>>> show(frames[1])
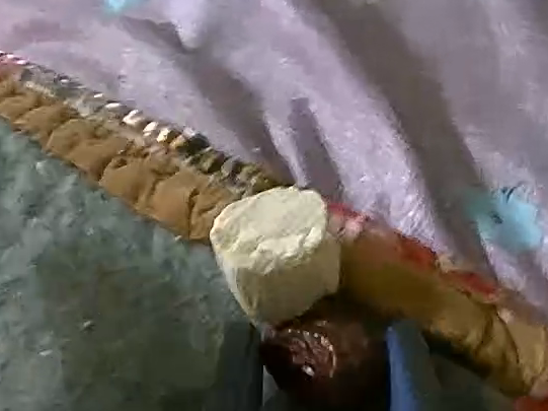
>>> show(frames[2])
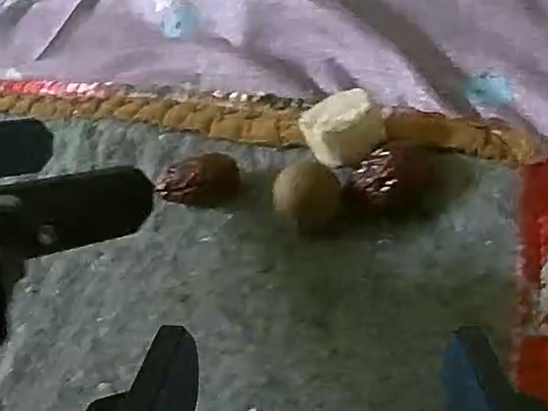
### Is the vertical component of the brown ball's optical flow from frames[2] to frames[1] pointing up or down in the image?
Down

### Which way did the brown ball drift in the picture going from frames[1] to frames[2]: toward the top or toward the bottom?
Toward the top

